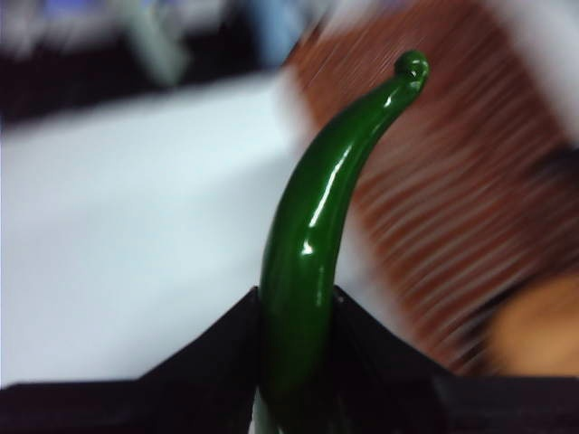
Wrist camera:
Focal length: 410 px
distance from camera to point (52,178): 0.422 m
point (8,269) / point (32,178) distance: 0.103 m
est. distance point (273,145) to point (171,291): 0.214 m
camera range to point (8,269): 0.364 m
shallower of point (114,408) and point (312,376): Point (114,408)
